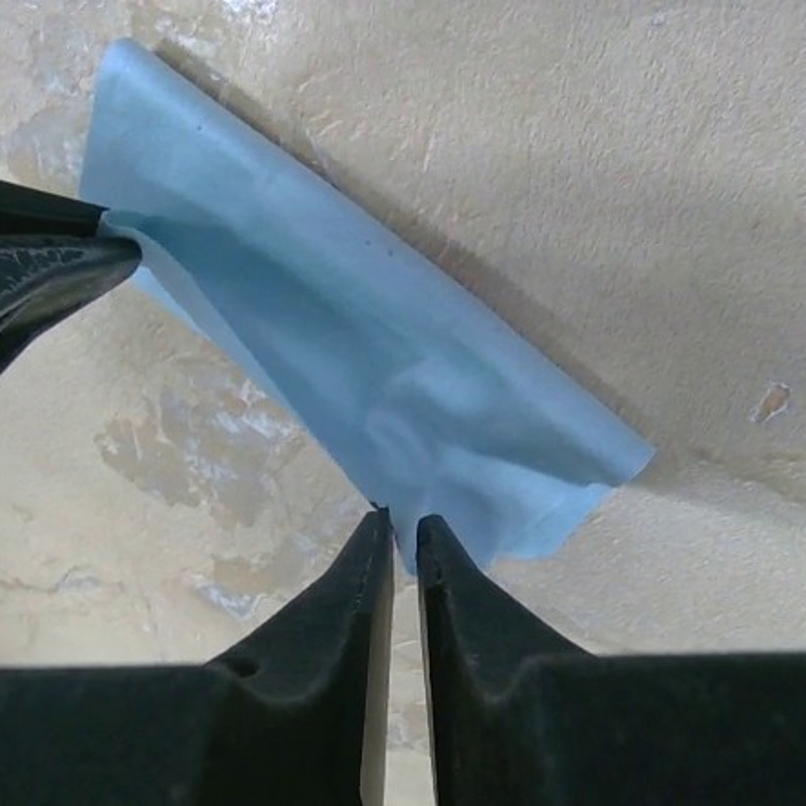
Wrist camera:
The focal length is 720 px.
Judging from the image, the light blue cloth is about fourteen centimetres long.
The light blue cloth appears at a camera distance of sixteen centimetres.
